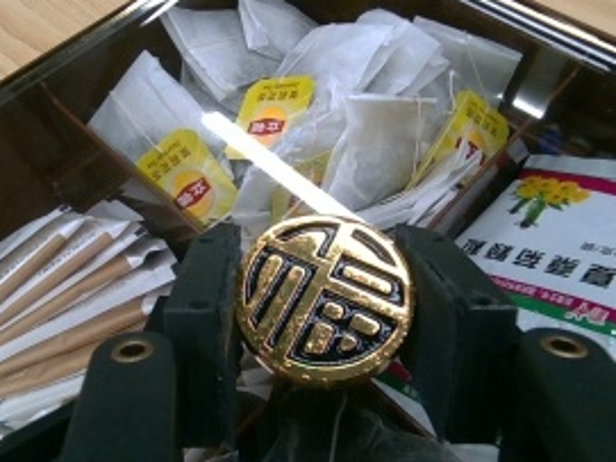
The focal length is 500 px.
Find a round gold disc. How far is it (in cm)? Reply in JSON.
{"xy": [323, 301], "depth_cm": 8.5}
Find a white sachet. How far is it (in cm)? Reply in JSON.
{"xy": [205, 33], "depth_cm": 17.9}
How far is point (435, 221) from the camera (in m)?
0.13
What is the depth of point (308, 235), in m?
0.09
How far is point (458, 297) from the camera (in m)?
0.07
